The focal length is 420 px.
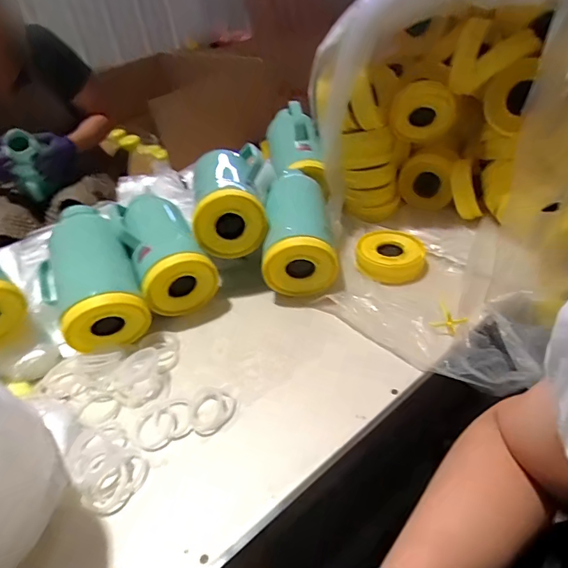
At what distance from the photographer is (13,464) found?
40.7cm

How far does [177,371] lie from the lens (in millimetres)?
680

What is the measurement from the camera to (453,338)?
0.688 metres

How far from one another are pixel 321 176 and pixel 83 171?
816 mm

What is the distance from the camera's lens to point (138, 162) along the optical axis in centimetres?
140.9

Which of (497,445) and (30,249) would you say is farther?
(30,249)

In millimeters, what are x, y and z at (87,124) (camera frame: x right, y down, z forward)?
(-665, -541, 1417)

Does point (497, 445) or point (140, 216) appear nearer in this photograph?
point (497, 445)

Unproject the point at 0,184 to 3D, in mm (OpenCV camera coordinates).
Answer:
(-919, -322, 1358)

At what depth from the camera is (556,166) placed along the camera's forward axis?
28.92 inches

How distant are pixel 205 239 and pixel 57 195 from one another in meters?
0.688

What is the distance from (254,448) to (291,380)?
0.116 m

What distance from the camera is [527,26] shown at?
104.1 cm

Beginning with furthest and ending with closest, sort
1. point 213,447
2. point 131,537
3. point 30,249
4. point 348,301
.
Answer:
point 30,249 → point 348,301 → point 213,447 → point 131,537

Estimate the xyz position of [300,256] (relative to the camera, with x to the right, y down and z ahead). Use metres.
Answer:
(0.031, -0.050, 0.755)

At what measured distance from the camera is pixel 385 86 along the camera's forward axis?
1.065 m

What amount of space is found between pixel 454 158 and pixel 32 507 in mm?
1109

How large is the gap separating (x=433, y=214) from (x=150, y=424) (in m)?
0.888

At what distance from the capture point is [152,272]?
2.393ft

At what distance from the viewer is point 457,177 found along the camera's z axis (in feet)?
3.377

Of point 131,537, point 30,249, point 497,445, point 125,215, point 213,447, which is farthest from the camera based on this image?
point 30,249

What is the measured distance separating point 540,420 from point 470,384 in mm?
302

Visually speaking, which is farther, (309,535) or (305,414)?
(309,535)
